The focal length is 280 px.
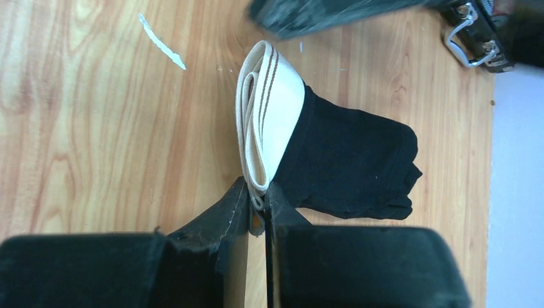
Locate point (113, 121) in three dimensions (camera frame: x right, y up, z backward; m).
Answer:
(-0.077, 0.015, -0.135)

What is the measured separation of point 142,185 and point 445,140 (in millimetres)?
392

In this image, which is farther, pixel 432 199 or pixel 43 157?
pixel 432 199

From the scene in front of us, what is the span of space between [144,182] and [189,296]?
10.4 cm

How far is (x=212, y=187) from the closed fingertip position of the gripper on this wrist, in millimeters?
34

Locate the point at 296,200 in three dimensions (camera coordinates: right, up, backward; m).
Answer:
(0.019, -0.035, -0.199)

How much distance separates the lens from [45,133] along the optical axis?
119 mm

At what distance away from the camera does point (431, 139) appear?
353 millimetres

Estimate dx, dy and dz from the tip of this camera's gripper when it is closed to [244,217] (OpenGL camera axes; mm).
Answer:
(-5, -11, 28)

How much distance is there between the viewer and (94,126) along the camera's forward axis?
0.130 m

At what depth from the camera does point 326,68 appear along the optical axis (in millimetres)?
230

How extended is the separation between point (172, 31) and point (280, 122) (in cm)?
8.3

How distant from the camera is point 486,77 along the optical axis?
490 millimetres

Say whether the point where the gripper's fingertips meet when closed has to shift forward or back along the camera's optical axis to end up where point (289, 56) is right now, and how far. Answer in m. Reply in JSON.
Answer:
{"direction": "forward", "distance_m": 0.056}

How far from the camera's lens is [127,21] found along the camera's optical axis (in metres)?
0.138

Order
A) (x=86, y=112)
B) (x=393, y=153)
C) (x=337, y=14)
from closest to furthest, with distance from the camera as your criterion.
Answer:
(x=337, y=14) < (x=86, y=112) < (x=393, y=153)

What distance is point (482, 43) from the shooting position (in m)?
0.400

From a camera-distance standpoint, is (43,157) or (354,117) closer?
(43,157)

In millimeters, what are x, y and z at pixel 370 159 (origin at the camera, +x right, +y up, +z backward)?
(91, -6, -248)

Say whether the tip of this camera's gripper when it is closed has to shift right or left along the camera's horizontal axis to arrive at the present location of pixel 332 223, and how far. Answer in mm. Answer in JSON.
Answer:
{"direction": "right", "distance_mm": 60}

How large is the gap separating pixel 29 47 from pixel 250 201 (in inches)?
4.56

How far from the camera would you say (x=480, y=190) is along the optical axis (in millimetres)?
468

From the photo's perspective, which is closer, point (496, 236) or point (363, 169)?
point (363, 169)

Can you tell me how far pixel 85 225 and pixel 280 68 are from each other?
11.7 centimetres

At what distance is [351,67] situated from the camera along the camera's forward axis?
0.251m

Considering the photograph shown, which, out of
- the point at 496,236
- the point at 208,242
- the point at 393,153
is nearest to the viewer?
the point at 208,242

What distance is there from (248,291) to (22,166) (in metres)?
0.143
